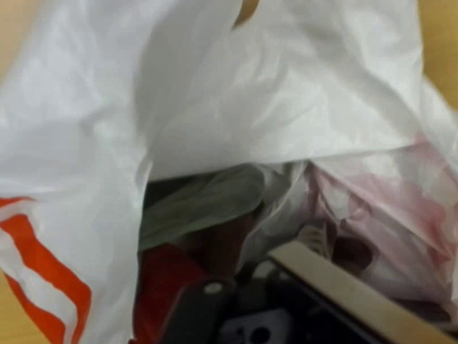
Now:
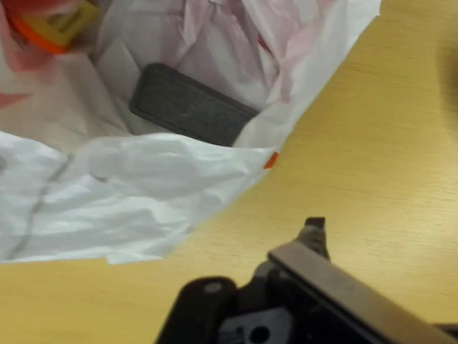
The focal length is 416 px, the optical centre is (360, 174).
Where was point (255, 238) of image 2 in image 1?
out of view
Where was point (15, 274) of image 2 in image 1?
out of view
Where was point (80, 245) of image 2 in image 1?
out of view
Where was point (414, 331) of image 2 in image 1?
on the gripper
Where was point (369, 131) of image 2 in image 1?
out of view
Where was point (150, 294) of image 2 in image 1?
out of view
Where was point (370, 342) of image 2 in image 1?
on the gripper
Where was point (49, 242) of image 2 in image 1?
out of view
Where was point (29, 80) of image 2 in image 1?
hidden
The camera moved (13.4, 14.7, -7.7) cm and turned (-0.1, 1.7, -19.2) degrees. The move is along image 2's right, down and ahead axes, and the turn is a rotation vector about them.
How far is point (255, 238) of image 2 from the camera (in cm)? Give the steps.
Same point in image 1: out of view, so can't triangulate
Depth ≈ 50.3 cm
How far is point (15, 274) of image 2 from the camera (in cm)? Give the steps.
Same point in image 1: out of view, so can't triangulate
Depth ≈ 51.7 cm
